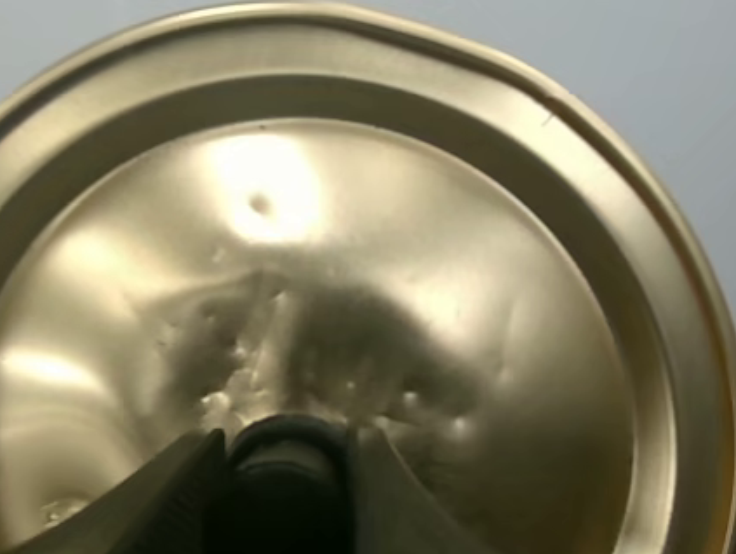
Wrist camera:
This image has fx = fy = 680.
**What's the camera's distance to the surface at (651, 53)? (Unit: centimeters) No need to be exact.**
34 centimeters, roughly.

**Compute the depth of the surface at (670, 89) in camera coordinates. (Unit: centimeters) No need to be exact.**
It's roughly 35 centimeters from the lens.

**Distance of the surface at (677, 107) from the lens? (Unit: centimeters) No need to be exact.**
That's 35 centimeters.

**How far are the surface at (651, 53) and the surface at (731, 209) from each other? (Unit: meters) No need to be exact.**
approx 0.10 meters

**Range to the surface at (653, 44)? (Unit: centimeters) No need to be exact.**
Roughly 34 centimeters from the viewpoint.

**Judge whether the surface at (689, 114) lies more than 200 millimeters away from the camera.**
yes

